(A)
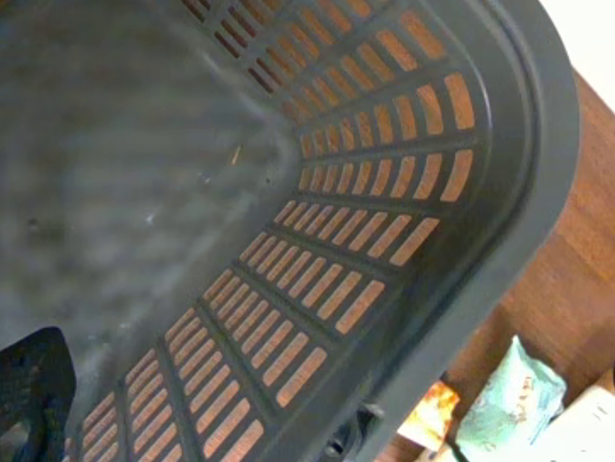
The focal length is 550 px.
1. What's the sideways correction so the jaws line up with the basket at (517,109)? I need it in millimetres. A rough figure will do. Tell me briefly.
67 mm right, approximately.
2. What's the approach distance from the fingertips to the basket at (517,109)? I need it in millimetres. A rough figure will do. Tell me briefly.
Roughly 135 mm.
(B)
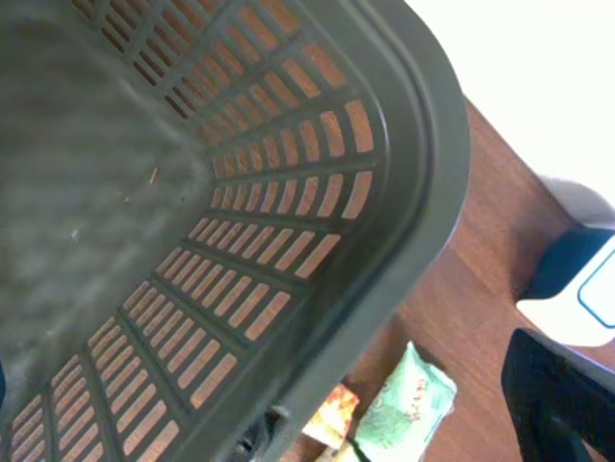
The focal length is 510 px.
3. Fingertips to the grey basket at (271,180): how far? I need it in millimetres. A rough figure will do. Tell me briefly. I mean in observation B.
Looks like 252 mm.
